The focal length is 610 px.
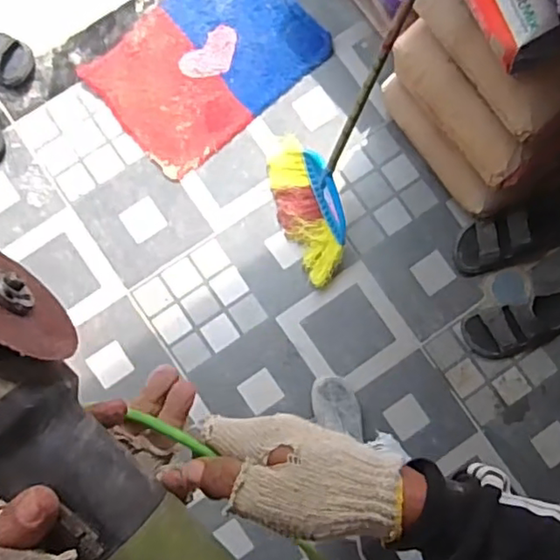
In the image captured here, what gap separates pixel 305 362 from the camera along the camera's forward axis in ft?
4.87

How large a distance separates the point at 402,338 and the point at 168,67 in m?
0.93

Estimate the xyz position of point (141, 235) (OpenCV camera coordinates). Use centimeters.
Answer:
(-33.8, -10.4, 162.3)

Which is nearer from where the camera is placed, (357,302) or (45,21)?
(357,302)

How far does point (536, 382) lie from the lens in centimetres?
141.9

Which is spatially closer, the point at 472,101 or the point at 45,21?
the point at 472,101

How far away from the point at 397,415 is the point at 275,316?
0.39 meters

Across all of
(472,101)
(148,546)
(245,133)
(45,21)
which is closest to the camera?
(148,546)

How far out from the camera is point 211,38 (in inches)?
67.55

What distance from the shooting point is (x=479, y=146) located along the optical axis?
4.171 feet

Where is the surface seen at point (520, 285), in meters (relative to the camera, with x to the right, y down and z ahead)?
(0.607, 0.013, 1.471)

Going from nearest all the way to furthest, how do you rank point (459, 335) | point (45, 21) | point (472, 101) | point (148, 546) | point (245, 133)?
1. point (148, 546)
2. point (472, 101)
3. point (459, 335)
4. point (245, 133)
5. point (45, 21)

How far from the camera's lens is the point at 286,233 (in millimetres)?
1554

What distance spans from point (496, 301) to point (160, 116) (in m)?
0.98

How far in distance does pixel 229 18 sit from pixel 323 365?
0.96 meters

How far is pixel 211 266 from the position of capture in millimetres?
1577

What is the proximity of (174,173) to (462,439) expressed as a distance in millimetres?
987

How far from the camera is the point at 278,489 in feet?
1.11

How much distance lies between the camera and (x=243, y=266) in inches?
61.63

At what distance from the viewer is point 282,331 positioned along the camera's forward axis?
151.9 cm

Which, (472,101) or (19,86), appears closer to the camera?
(472,101)

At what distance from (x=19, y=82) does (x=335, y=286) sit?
0.99m

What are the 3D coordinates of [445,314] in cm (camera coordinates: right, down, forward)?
(41.4, 8.8, 147.4)
